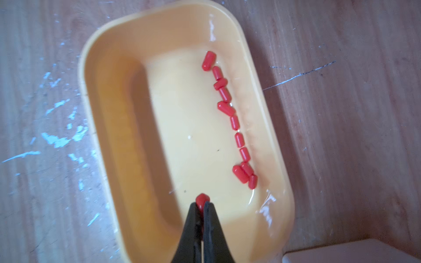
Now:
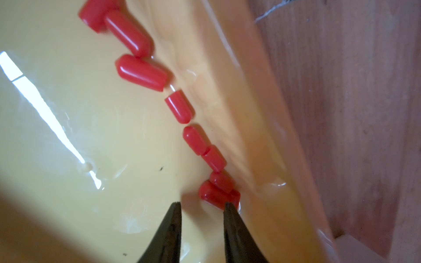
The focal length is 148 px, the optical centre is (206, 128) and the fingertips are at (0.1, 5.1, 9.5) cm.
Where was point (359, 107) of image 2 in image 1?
[357, 129]
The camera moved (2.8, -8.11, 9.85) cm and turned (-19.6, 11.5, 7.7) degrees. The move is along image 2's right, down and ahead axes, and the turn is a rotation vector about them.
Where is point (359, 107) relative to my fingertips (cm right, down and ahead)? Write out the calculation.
In image 1: (357, 129)
Lens distortion: small
With the camera's turn undone = (357, 129) rotated by (19.6, -11.5, -7.7) degrees = (310, 63)
Disparity in x = 310 - 359 = -49 px
Pixels from centre = 310 - 206 = 104 px
Depth = (focal length * move right - pixels from centre * move ahead) / disparity = (148 * 2.8 - 104 * 9.85) / (-49) = (414.4 - 1024.4) / (-49) = -610 / (-49) = 12.4 cm
Right of the camera = (x - centre x) * depth / focal length = (359 - 206) * 12.4 / 148 = 12.8 cm
Down from the camera = (y - centre y) * depth / focal length = (107 - 128) * 12.4 / 148 = -1.8 cm
Offset = (right, down, depth) - fingertips = (12.8, -1.8, 12.4) - (0.1, 5.1, 9.5) = (12.7, -6.9, 2.9) cm
Between the fingers? no
